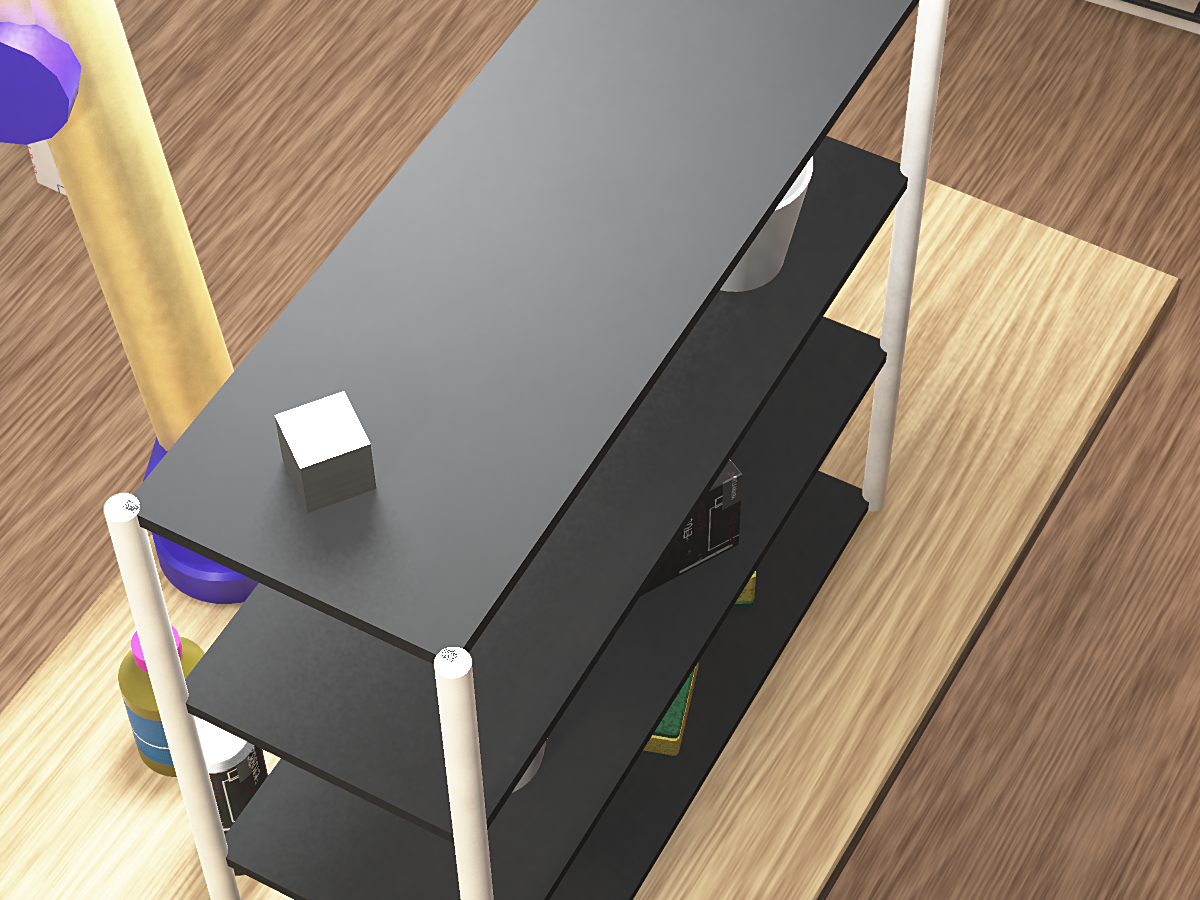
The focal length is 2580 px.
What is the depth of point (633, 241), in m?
1.28
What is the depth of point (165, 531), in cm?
117.4
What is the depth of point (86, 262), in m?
3.18
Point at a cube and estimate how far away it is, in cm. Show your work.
Position in the image: (326, 451)
Endpoints: (309, 403), (343, 499)
Span in pixels = √((343 − 309)² + (499 − 403)²) = 102 px
True span ≈ 4.7 cm
Depth = focal length × true span / span in pixels = 2580 × 4.7 / 102 = 118.9 cm
